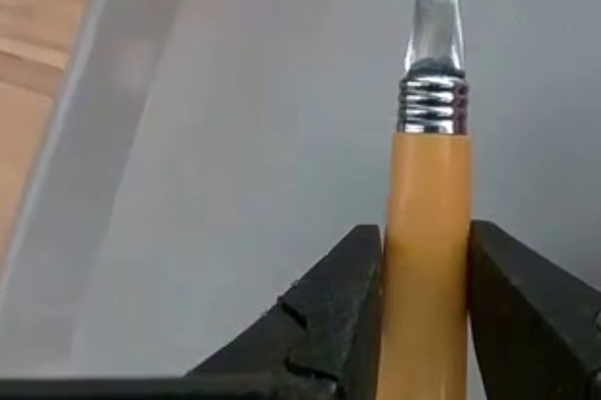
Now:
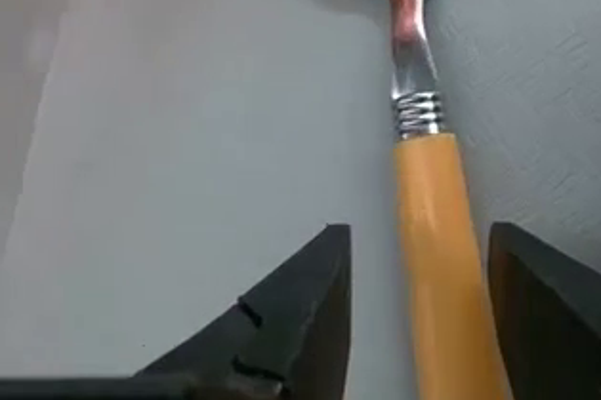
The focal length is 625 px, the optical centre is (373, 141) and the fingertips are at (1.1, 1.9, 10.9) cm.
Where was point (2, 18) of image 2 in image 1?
[123, 25]
